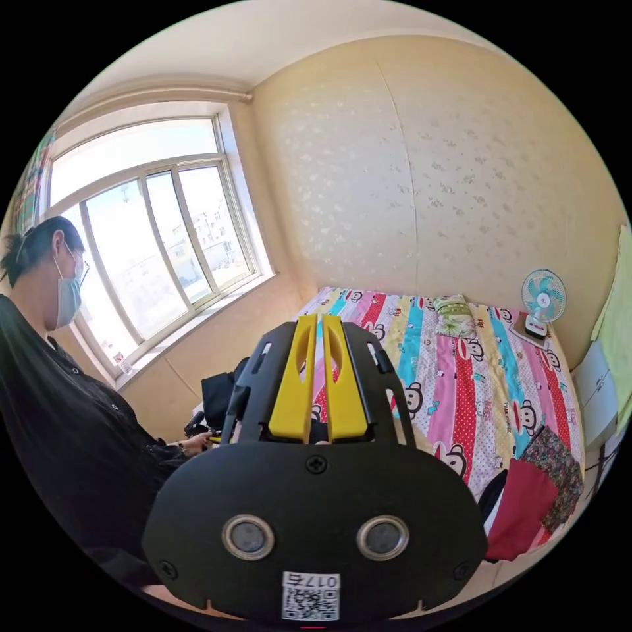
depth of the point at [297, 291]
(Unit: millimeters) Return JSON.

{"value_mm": 2324}

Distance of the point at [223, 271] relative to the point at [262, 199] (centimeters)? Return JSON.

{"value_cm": 86.6}

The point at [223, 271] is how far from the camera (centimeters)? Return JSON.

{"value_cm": 174.9}

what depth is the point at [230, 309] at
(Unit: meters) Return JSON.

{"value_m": 1.594}

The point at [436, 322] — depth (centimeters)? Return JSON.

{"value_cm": 121.3}

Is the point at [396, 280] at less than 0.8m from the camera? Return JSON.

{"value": false}

